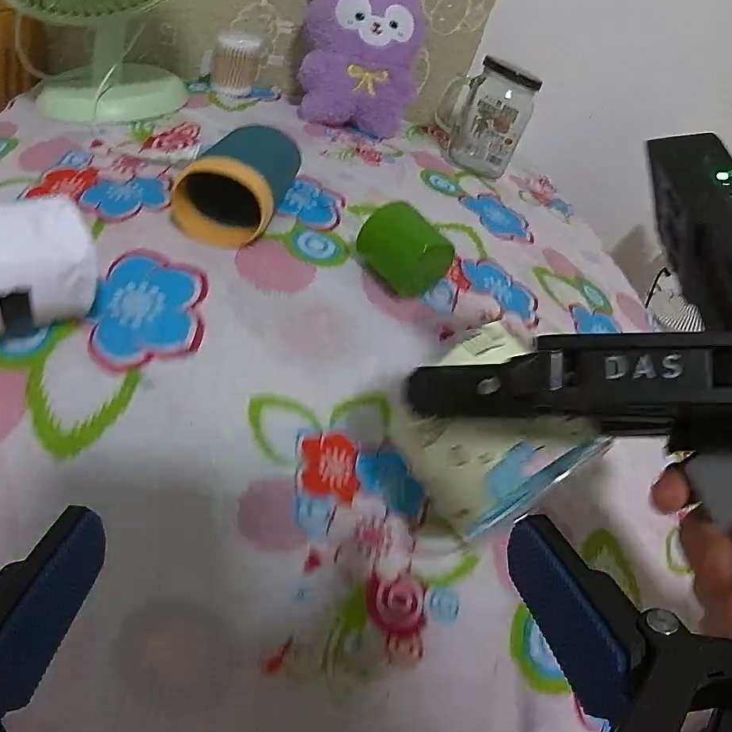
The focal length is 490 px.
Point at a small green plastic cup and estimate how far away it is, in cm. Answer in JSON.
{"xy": [406, 252], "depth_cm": 29.5}
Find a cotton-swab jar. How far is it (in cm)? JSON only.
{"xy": [239, 52], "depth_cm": 47.7}
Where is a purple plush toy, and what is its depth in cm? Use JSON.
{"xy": [366, 28], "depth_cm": 43.5}
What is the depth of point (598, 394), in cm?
10.5
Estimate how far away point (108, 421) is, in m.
0.215
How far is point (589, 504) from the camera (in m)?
0.247
